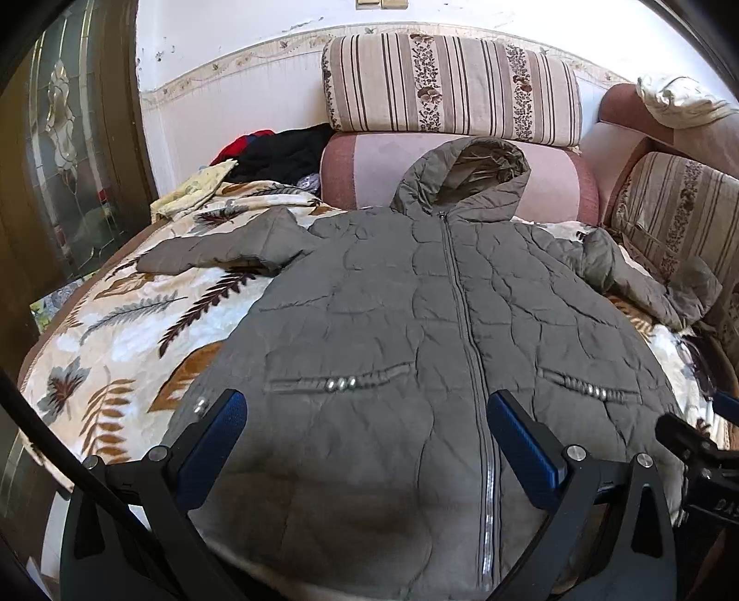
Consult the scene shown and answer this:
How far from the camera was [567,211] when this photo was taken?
60.2cm

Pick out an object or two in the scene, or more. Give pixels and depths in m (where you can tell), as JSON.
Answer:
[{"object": "big grey coat", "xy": [415, 323], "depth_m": 0.301}, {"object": "pink cushion", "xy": [370, 171], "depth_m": 0.655}, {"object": "hood", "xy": [467, 175], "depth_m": 0.557}, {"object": "leaf blanket", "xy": [115, 333]}]

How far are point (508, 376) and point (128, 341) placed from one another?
0.520 meters

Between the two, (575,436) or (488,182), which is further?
(488,182)

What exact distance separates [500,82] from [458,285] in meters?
0.641

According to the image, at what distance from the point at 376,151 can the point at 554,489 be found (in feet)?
2.440

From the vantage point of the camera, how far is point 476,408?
21.4cm

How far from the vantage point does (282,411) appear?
21.8cm

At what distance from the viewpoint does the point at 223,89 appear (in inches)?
29.07

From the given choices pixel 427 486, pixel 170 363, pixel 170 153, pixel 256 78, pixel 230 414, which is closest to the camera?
pixel 230 414

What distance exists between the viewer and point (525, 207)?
2.050ft

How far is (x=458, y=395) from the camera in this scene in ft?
0.737

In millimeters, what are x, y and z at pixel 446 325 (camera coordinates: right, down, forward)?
(85, 18, 298)

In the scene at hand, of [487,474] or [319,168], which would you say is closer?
[487,474]

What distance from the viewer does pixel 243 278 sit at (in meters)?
0.426

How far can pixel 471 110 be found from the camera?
1.890 feet

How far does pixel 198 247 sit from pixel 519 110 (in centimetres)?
85.5

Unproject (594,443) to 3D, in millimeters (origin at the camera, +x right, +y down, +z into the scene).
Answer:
(202, 119, 170)
